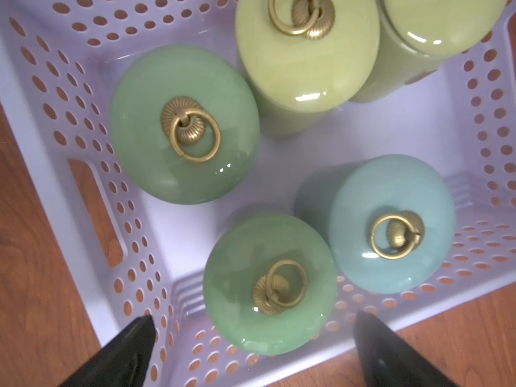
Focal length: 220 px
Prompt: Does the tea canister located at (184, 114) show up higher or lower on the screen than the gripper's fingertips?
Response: In the shot, the tea canister located at (184, 114) appears higher than the gripper's fingertips.

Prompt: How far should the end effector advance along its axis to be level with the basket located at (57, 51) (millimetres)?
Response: 117 millimetres along the approach axis.

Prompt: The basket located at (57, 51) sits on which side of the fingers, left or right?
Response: Looks like left.

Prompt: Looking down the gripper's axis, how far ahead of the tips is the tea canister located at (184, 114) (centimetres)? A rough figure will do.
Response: Roughly 5 centimetres.

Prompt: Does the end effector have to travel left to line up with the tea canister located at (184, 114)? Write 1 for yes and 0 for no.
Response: 1

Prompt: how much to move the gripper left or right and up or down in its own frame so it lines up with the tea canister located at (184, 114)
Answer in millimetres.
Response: You'd move 35 millimetres left and 74 millimetres up.

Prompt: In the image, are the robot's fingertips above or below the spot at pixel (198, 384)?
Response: In the image, the robot's fingertips are above the spot at pixel (198, 384).

